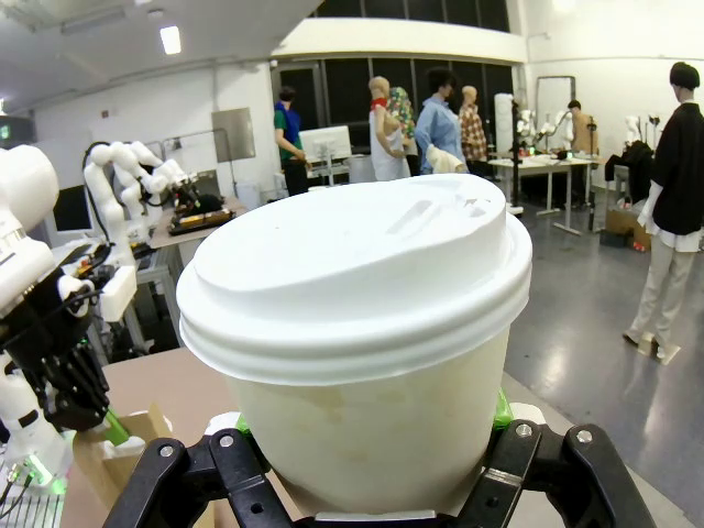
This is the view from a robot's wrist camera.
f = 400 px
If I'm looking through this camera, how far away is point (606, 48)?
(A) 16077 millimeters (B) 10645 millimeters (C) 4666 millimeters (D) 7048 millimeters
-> C
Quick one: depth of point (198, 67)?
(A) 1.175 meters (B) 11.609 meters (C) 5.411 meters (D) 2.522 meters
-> C
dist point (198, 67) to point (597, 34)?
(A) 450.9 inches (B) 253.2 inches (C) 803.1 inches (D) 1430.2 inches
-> B
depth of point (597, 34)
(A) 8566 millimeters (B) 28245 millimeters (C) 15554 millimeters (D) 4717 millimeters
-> D
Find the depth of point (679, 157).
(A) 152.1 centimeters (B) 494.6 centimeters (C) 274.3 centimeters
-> A
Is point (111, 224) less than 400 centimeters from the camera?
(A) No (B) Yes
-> B
